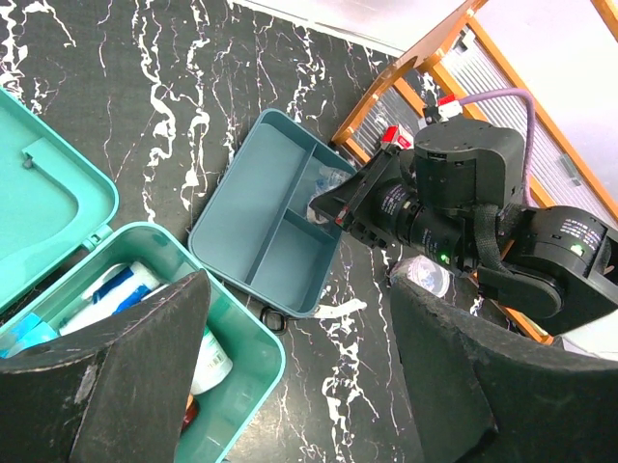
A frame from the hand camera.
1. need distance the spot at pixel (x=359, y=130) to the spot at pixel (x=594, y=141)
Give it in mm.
509
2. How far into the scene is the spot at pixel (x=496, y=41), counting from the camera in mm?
696
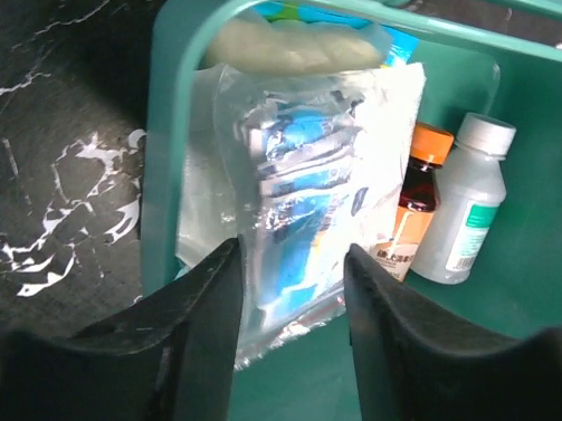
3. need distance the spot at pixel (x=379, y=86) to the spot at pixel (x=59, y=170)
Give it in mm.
151
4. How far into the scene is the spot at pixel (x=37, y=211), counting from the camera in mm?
214
